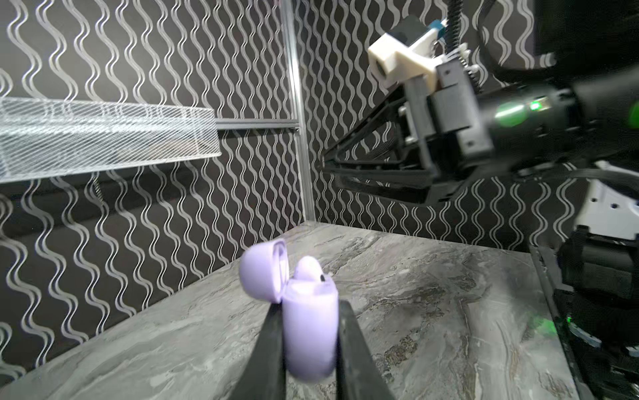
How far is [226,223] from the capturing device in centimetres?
71.8

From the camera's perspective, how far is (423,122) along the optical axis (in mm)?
137

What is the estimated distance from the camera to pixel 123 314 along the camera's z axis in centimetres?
51.3

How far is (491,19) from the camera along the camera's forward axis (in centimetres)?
53.0

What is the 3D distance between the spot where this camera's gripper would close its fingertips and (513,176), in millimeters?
159

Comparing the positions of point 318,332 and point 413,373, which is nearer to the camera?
point 318,332

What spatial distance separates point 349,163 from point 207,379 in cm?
37.9

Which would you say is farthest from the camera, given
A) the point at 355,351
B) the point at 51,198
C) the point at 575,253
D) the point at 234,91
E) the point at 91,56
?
the point at 234,91

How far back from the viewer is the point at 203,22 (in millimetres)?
658

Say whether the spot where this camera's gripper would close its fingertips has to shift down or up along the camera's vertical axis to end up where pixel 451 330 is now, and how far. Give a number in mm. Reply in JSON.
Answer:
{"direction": "down", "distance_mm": 169}

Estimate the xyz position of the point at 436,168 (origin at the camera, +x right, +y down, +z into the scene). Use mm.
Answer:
(73, -11, 133)

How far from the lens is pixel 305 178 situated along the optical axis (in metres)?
1.00

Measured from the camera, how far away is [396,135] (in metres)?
0.16

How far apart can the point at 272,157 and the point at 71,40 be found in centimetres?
56.1

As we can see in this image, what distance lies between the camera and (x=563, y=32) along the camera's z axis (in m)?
0.13

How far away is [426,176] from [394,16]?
0.72 meters

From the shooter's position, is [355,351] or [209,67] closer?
[355,351]

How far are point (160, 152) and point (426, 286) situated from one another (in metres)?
0.61

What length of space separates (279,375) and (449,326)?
1.386ft

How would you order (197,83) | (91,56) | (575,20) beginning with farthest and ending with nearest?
(197,83) → (91,56) → (575,20)

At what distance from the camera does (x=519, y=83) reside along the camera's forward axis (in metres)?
0.14

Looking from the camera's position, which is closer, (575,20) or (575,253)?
(575,20)

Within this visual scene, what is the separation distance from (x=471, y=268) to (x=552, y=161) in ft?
1.56

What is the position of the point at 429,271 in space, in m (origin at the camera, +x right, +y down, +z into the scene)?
(0.273, 0.186, 0.527)

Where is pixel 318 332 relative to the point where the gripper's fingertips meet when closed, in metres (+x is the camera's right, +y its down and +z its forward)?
(0.002, -0.007, -0.022)

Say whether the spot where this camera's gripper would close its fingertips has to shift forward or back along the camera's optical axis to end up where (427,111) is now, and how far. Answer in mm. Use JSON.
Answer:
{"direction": "forward", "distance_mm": 44}

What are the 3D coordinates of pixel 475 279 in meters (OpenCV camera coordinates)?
(0.345, 0.186, 0.478)
